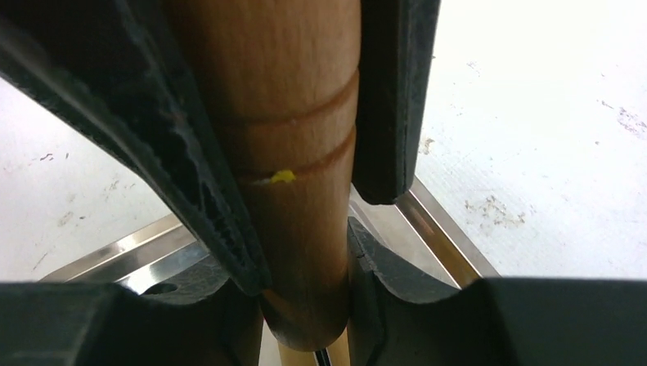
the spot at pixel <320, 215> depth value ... 6.2 cm
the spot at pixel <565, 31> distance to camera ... 32.8 cm
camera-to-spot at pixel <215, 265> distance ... 9.0 cm
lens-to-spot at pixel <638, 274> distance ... 21.6 cm
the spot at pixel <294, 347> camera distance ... 10.7 cm
